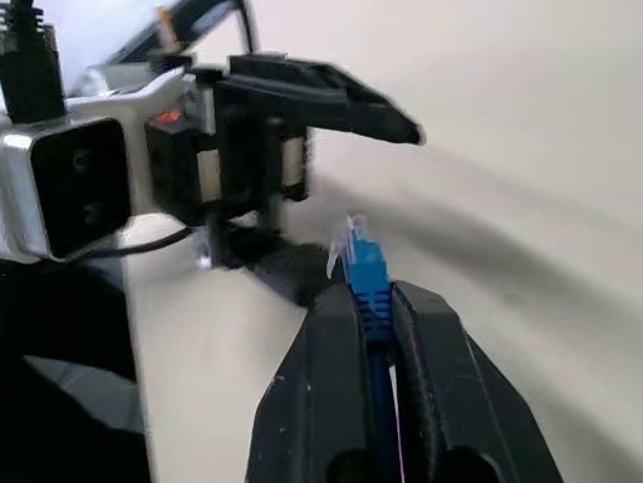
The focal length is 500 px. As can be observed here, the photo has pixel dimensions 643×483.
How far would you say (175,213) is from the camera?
190 millimetres

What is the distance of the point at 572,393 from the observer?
0.148 m

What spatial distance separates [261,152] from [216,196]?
2.4cm

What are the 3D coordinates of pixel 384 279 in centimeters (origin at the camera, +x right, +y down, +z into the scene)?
(1.2, 0.7, 9.3)

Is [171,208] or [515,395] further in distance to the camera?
[171,208]

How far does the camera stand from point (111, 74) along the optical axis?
0.241 metres

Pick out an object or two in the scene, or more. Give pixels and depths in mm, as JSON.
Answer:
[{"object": "plug", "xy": [361, 255], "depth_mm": 99}]

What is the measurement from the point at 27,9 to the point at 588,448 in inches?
8.28

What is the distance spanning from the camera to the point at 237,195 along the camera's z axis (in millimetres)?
194

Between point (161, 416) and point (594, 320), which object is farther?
point (161, 416)

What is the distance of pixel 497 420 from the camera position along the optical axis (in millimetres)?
62

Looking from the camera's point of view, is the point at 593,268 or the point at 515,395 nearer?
the point at 515,395

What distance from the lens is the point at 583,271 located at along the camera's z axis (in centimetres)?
17.0

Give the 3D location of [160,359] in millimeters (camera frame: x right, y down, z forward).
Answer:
(-90, 66, 274)

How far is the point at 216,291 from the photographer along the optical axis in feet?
0.915

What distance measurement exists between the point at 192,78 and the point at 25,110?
0.055 m

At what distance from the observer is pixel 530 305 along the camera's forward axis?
0.567ft

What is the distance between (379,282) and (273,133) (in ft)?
0.345
